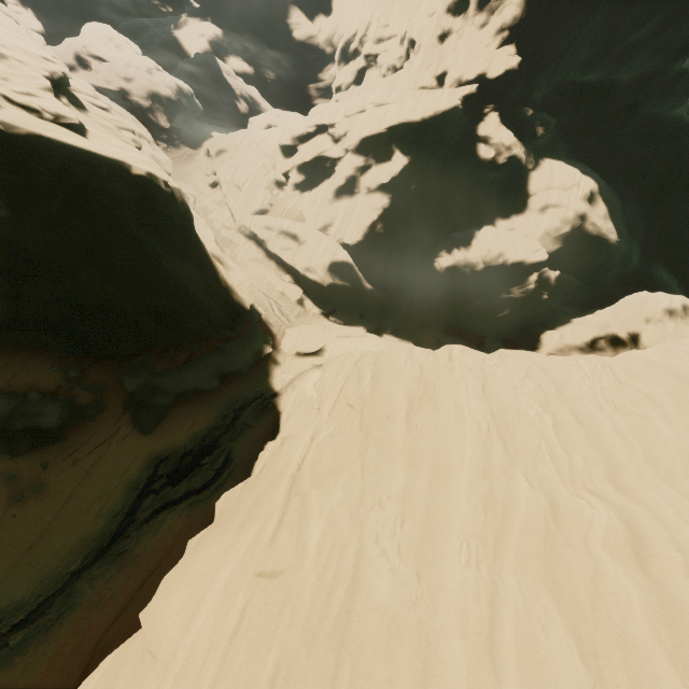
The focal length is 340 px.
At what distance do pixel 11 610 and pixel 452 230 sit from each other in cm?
3675

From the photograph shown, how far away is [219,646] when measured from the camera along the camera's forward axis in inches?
296

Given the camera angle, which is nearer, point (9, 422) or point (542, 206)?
point (9, 422)

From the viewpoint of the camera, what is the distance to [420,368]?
15.1 m

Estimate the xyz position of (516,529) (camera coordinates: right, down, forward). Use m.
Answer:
(4.35, 4.68, 8.73)

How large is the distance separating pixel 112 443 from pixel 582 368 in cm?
2151

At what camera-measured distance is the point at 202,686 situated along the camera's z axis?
6953mm

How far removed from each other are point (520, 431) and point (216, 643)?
9.91m

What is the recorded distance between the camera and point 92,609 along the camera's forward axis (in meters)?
12.9

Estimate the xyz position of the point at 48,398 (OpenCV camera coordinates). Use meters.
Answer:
(-13.52, 2.49, 15.76)

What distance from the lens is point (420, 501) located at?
30.9ft

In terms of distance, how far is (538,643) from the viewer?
674 centimetres

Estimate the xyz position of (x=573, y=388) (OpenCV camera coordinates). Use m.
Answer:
(8.77, 1.67, 13.20)

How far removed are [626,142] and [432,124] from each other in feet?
76.1

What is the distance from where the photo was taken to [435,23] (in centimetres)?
3559

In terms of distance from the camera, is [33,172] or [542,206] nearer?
[33,172]

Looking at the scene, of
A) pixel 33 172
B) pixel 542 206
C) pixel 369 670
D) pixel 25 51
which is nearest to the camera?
pixel 369 670

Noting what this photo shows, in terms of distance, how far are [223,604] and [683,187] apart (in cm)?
5330

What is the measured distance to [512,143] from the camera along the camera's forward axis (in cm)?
3002

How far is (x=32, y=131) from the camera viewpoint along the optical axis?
12516 mm

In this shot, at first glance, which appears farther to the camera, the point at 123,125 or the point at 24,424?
the point at 123,125

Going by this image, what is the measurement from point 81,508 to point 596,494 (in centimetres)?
1925

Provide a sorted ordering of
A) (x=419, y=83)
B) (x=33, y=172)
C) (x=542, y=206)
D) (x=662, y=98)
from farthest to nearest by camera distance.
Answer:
(x=662, y=98), (x=419, y=83), (x=542, y=206), (x=33, y=172)
